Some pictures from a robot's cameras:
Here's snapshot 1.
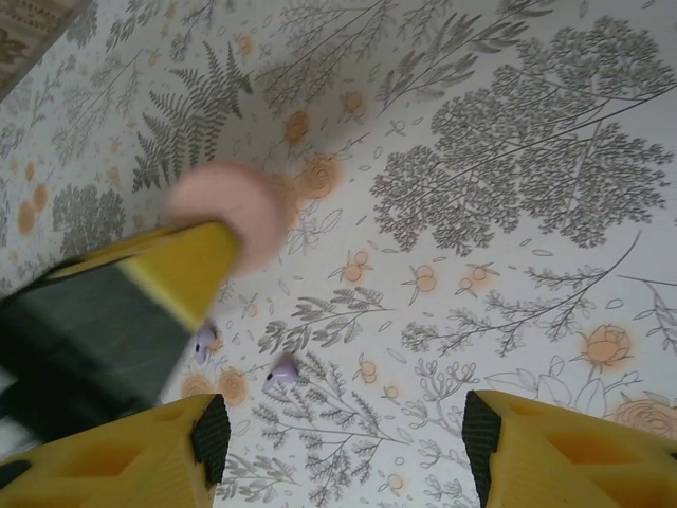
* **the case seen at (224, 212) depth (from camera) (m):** 0.166
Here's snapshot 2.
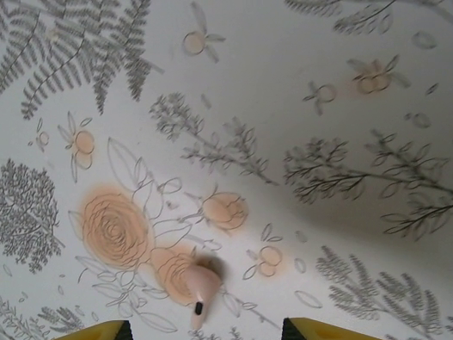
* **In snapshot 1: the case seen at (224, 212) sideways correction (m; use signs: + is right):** -0.047
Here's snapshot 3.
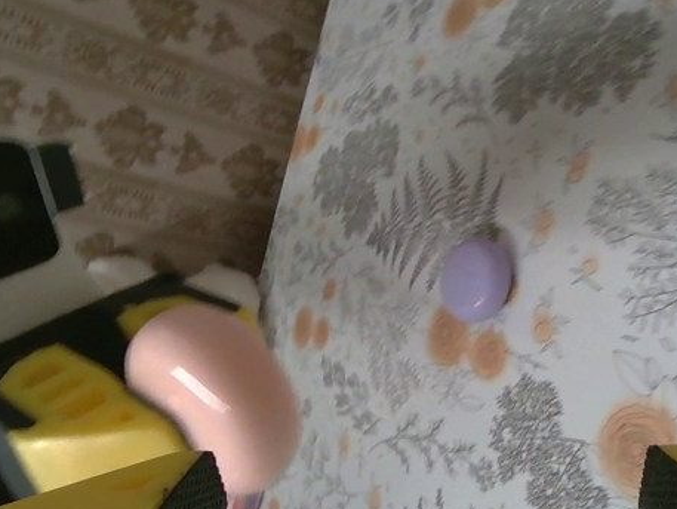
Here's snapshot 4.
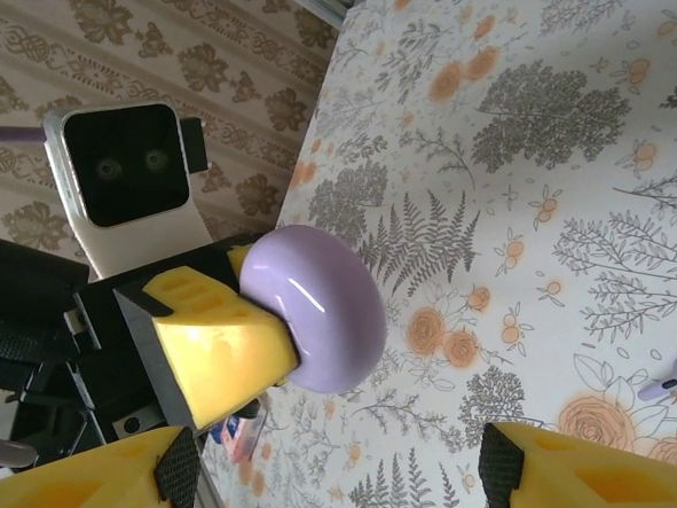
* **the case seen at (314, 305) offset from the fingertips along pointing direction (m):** 0.026
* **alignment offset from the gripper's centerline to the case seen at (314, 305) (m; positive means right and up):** (-0.006, +0.019)
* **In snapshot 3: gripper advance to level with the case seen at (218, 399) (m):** 0.032
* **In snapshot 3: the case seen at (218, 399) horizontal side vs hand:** left
